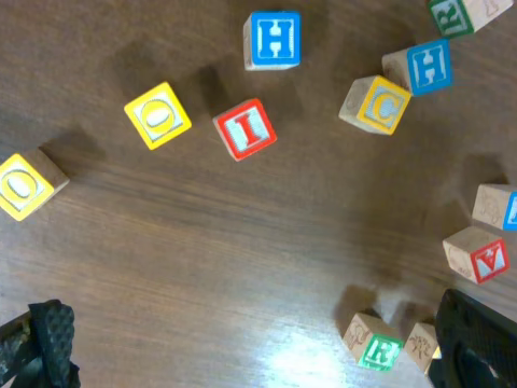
Horizontally in the photo, is the path from the blue-lettered cube at (417, 68) to the wooden cube at (26, 181) to the right or to the left? left
In the picture, would the wooden cube at (26, 181) be moved right or left to get to the adjacent red-lettered cube at (245, 127)? right
Taking the adjacent red-lettered cube at (245, 127) as the starting point, is the blue-lettered cube at (417, 68) up or down in the frame? up
After a forward step of 200 millimeters, would the gripper's fingertips sit beyond the wooden cube at (26, 181)? True or false? True.
